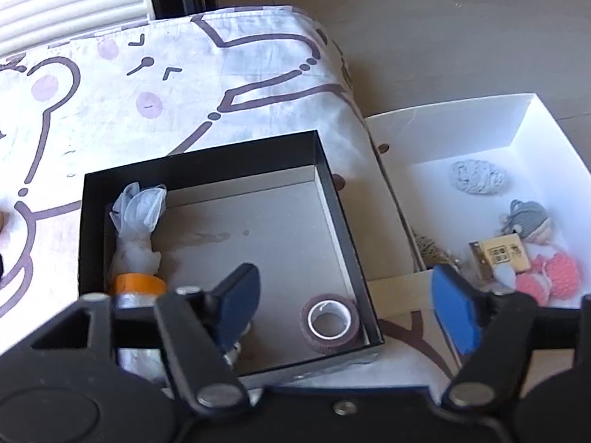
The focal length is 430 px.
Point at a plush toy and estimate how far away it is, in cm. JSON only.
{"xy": [528, 219], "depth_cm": 52.3}
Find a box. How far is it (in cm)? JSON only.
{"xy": [261, 204], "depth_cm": 36.0}
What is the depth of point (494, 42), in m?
0.832
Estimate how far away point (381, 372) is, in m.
0.279
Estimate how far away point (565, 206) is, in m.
0.522
